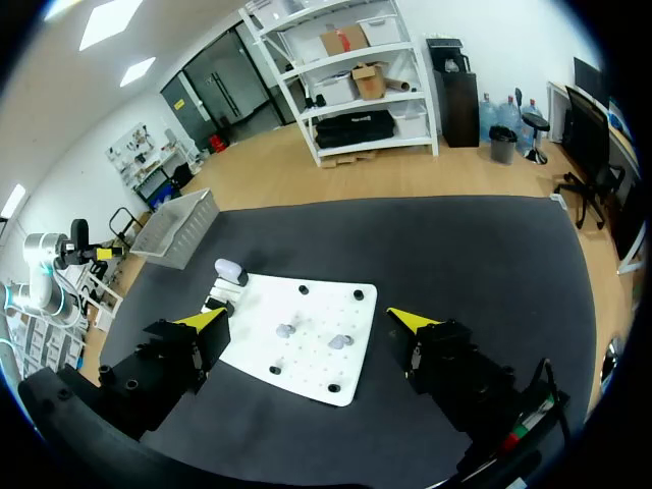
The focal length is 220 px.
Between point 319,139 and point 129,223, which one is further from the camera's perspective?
point 129,223

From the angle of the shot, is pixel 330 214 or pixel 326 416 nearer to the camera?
pixel 326 416

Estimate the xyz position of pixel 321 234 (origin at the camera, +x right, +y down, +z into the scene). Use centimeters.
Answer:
(1.3, -0.4, 37.7)

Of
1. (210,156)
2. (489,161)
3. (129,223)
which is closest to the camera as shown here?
(489,161)

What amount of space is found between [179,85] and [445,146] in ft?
15.47

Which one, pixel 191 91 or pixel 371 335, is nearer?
pixel 371 335

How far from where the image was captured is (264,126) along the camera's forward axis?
3.78 metres

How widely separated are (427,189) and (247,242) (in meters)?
1.37

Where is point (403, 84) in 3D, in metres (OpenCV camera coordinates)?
(0.706, -1.201, 1.264)

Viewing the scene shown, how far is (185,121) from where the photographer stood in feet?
11.84

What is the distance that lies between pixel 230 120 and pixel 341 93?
10.539ft

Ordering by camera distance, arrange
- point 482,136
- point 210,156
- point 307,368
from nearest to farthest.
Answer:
point 307,368 < point 482,136 < point 210,156

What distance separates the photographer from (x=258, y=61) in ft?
8.70

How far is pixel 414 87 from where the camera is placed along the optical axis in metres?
1.28

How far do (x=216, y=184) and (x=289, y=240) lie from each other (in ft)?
9.66

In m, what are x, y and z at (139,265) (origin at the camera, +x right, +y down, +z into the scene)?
(-2.450, 0.394, 2.282)

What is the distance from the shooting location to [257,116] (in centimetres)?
362.6

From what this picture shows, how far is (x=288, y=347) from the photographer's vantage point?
255 mm

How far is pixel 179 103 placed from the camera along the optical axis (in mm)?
3247

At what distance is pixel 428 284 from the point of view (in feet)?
0.80

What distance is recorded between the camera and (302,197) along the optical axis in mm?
1839

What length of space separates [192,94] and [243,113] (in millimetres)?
1261

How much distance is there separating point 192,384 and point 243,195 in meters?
2.40
